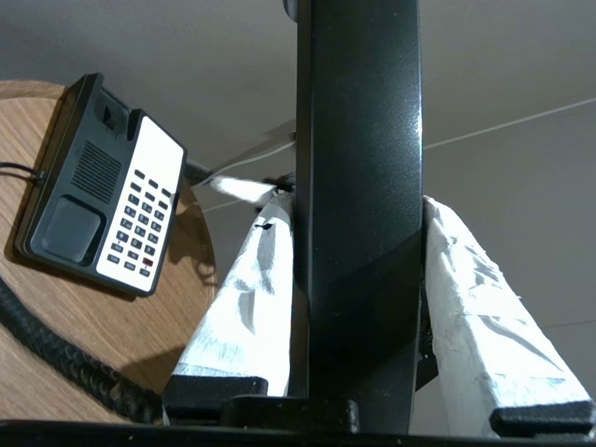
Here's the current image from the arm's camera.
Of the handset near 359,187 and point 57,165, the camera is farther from point 57,165.
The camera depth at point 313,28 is 9.8 centimeters.
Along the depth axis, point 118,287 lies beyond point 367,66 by 34.7 centimeters.
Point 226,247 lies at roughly 132.4 centimeters from the camera.
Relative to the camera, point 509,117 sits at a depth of 93.9 centimeters.
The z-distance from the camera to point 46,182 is 38.9 centimeters.
